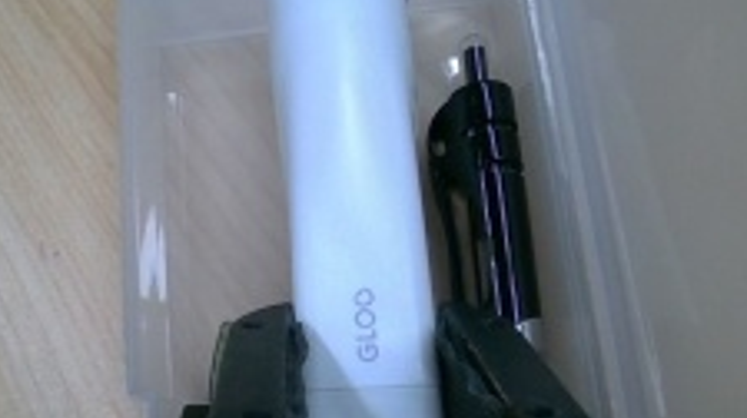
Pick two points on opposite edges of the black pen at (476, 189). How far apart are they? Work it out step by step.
Real size ≈ 1.5 cm
Opposite edges: (435, 195), (521, 184)
Size in the image = √((521 - 435)² + (195 - 184)²) = 87 px
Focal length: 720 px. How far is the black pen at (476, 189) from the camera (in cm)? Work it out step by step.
Distance = focal length × real size / size in the image = 720 × 1.5 / 87 = 12.4 cm
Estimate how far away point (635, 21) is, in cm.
13.7
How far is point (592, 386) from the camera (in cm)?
12.3
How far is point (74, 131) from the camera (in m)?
0.144
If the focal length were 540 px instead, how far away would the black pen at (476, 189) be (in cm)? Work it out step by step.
Distance = focal length × real size / size in the image = 540 × 1.5 / 87 = 9.3 cm
